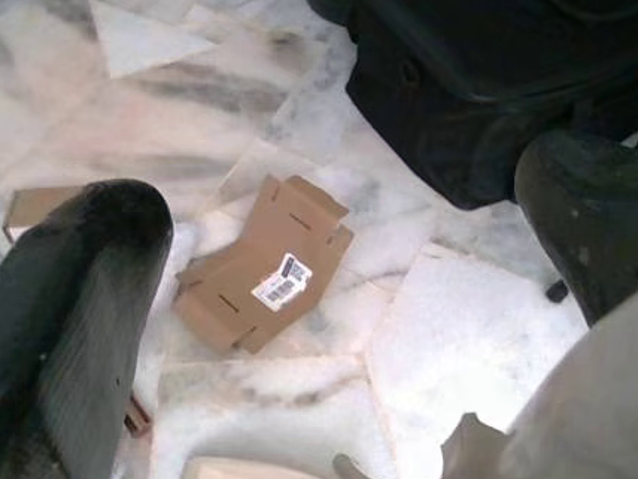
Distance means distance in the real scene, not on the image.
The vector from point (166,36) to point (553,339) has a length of 837 millimetres.
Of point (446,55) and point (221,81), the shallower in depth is point (446,55).
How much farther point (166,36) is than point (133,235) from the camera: 1007 millimetres.
